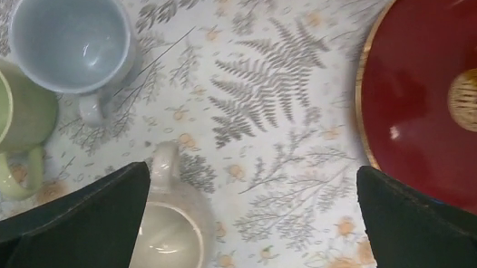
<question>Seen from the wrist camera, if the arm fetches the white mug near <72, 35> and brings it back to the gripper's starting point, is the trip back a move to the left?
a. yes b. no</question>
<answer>b. no</answer>
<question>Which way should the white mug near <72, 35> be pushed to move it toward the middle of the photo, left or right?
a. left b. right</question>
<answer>b. right</answer>
